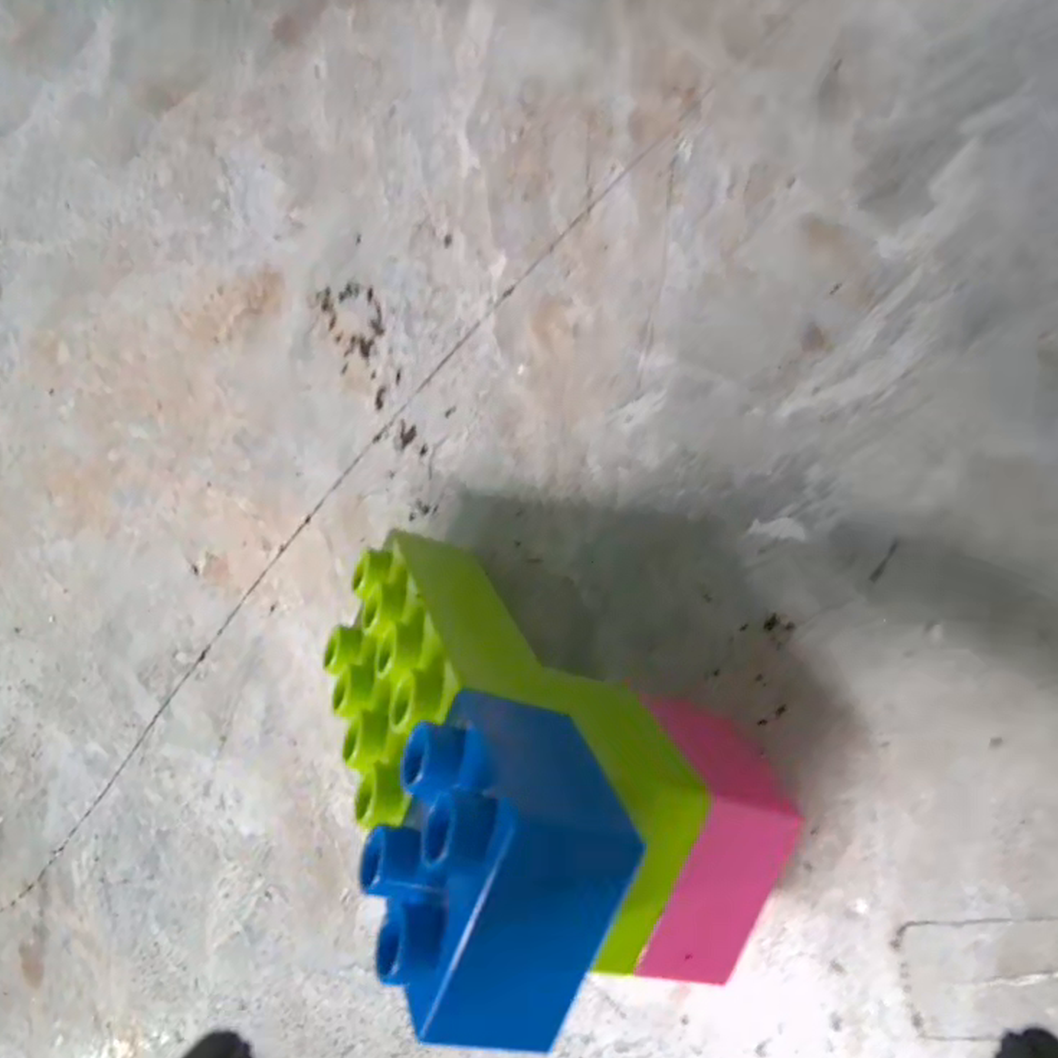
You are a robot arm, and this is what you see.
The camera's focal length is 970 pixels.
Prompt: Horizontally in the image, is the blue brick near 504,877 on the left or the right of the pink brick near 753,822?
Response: Left

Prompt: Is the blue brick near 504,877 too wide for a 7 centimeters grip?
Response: No

